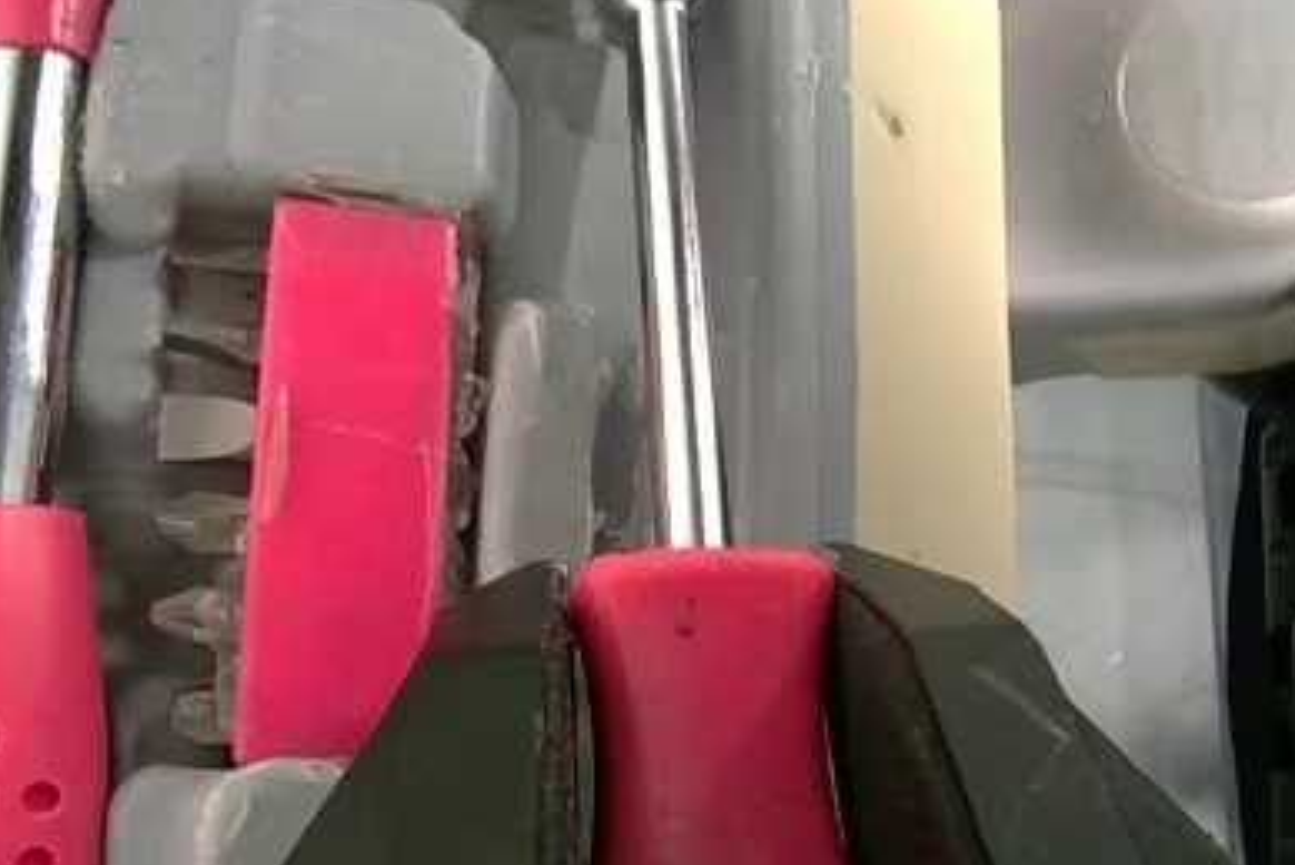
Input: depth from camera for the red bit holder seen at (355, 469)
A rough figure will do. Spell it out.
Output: eleven centimetres
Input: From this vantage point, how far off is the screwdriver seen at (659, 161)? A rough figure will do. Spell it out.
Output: twelve centimetres
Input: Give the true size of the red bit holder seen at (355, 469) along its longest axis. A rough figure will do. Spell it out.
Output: five centimetres
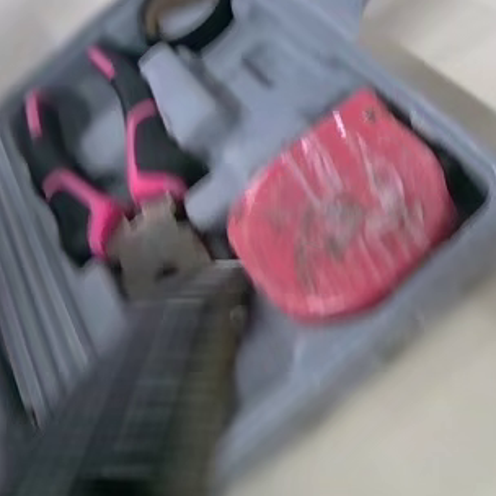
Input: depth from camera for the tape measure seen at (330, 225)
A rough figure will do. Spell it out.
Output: sixteen centimetres
